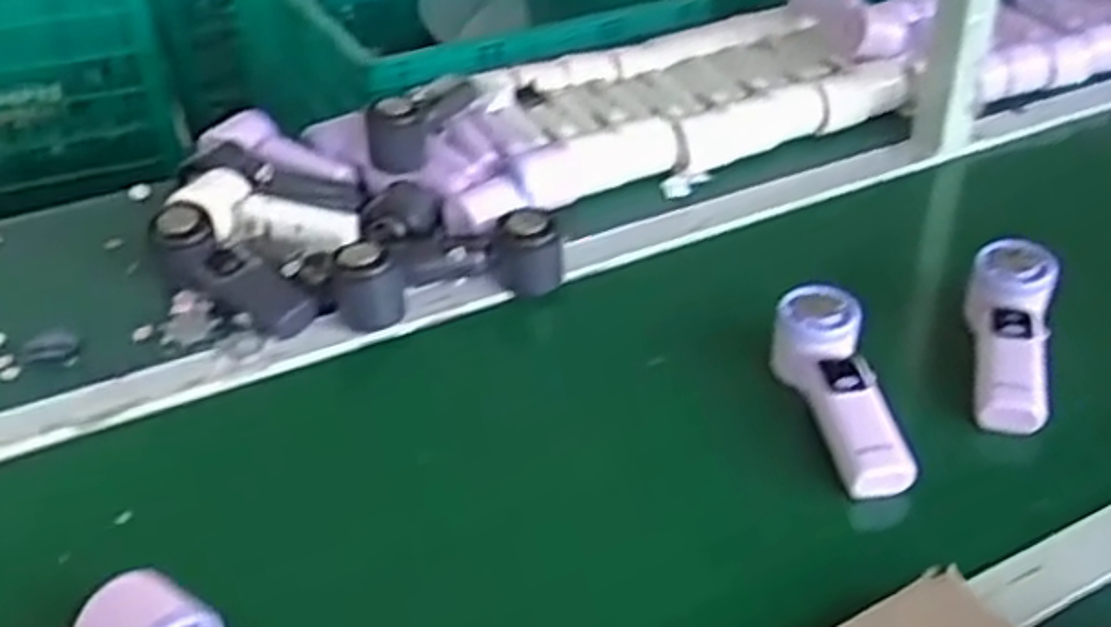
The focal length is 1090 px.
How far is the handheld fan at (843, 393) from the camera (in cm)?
76.1
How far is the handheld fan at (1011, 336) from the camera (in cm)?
81.0
